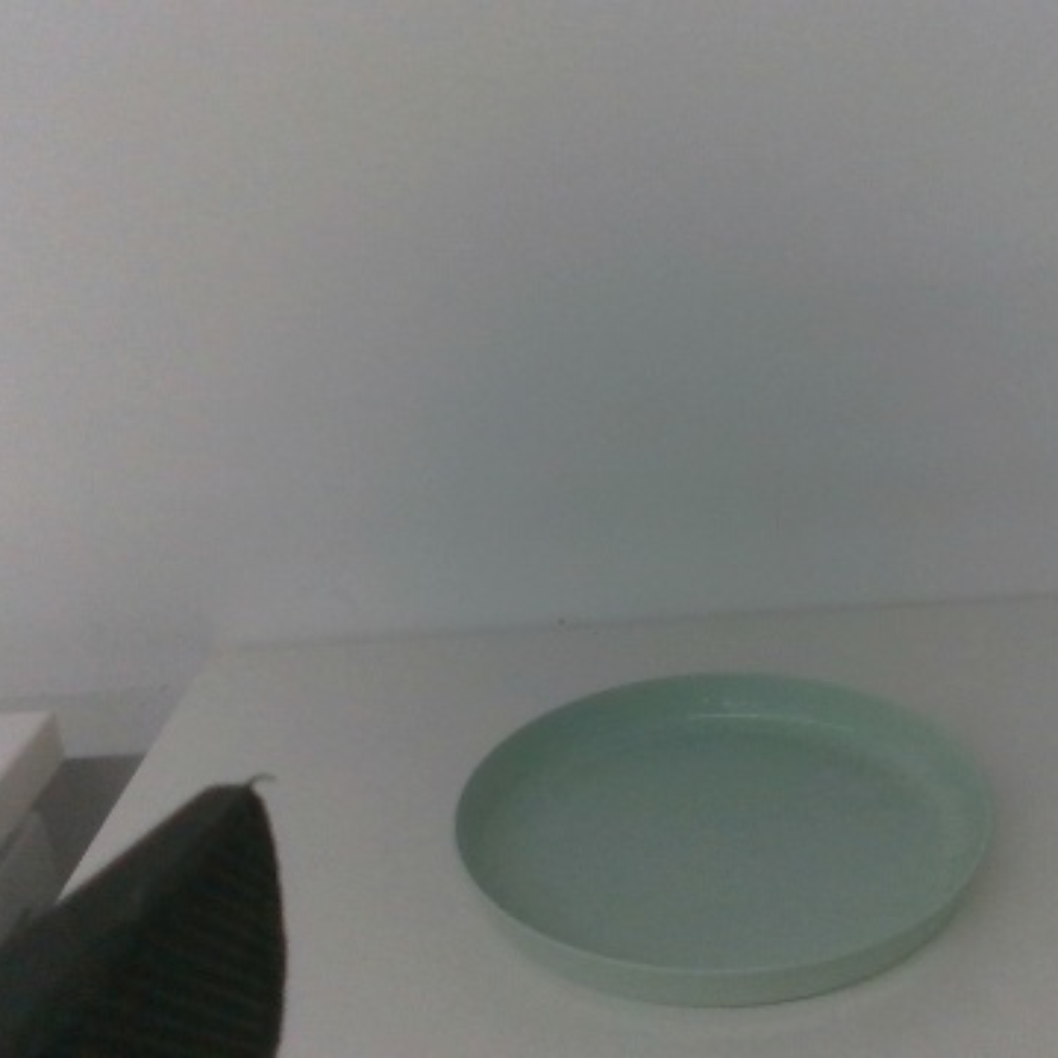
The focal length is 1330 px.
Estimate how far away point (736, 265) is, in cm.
59.1
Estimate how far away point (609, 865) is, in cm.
45.8
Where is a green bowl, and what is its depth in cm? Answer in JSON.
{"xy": [727, 833], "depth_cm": 47.3}
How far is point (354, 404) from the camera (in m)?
0.61
